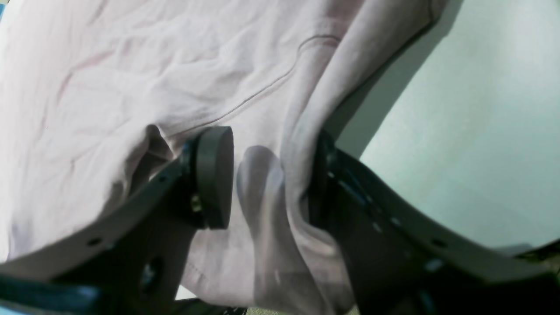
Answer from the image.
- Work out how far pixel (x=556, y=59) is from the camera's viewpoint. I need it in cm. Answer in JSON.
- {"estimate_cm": 8.9}
